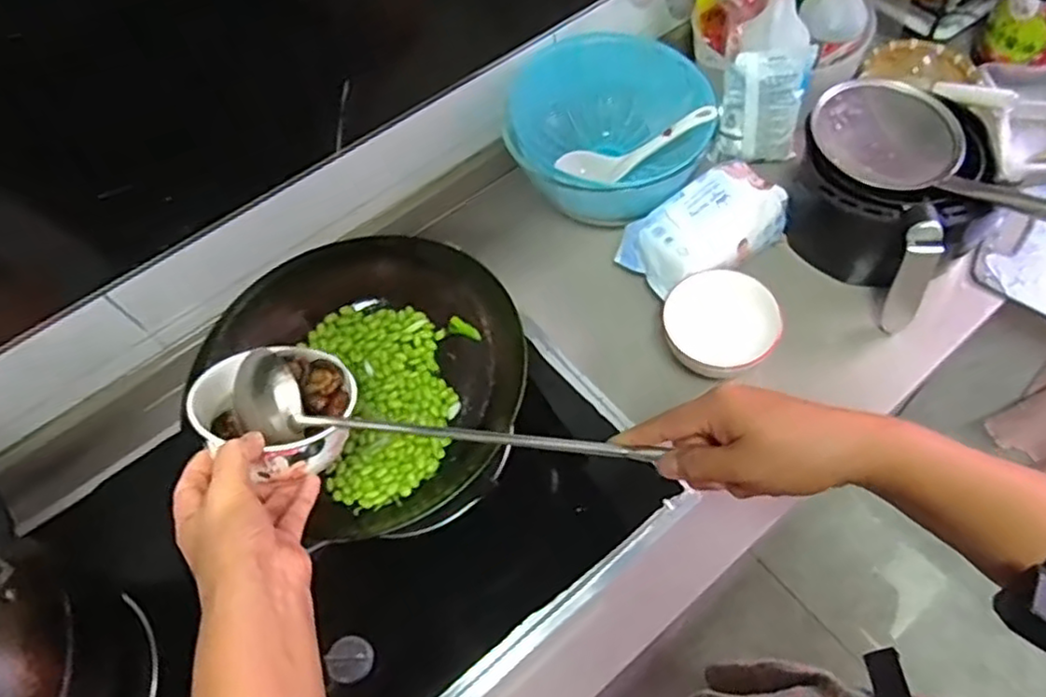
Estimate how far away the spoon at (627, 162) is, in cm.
83.4
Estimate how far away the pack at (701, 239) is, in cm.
79.1
